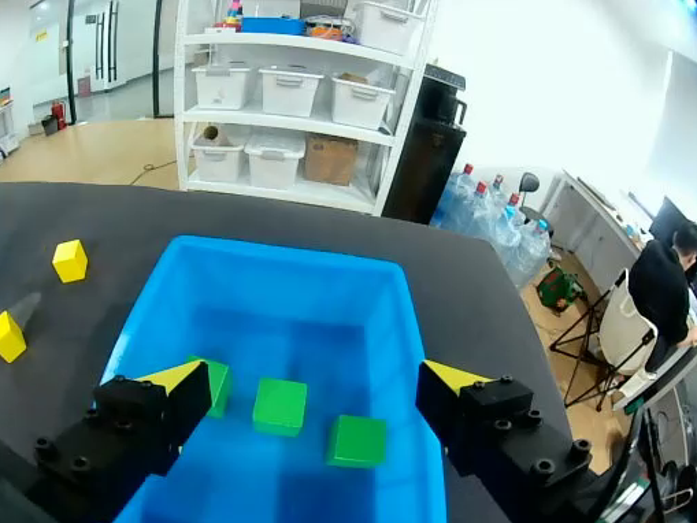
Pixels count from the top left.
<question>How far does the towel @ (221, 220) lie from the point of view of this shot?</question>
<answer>no towel in view</answer>
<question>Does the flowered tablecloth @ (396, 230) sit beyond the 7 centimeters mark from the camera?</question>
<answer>no flowered tablecloth visible</answer>
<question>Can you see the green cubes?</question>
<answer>yes</answer>
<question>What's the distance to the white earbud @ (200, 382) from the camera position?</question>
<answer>white earbud not found</answer>
